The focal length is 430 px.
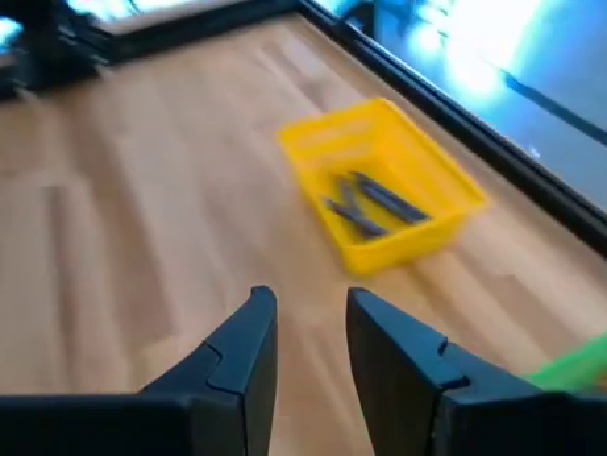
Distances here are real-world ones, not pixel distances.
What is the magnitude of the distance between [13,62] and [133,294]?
1.501 feet

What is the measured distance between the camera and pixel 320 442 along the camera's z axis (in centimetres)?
26.4

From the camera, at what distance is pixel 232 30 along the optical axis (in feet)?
2.118

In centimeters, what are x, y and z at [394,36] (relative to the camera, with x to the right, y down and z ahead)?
(50.9, -108.2, 244.8)

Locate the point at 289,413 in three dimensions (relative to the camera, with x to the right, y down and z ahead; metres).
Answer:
(-0.010, 0.121, 0.276)

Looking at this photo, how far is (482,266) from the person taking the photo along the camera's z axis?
0.345m

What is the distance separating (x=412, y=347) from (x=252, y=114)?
0.461m

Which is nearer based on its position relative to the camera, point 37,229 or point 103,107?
point 37,229

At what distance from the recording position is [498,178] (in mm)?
409

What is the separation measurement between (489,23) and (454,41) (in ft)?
0.964

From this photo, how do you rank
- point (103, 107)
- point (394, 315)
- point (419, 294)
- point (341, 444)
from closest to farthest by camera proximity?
point (394, 315) → point (341, 444) → point (419, 294) → point (103, 107)

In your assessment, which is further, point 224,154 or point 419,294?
point 224,154

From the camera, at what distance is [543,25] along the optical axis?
7.917 feet

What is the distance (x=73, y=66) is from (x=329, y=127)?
15.68 inches

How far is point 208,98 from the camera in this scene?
1.728 feet

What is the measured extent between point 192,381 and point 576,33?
9.494ft

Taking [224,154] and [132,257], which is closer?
[132,257]

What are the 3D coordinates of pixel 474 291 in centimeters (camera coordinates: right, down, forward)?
(12.9, 4.8, 33.0)

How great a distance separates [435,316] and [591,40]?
8.588 feet

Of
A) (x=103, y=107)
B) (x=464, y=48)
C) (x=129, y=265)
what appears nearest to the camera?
(x=129, y=265)

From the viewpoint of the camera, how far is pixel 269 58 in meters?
0.585

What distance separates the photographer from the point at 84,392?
0.982ft

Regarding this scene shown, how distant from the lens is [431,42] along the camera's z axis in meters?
2.384
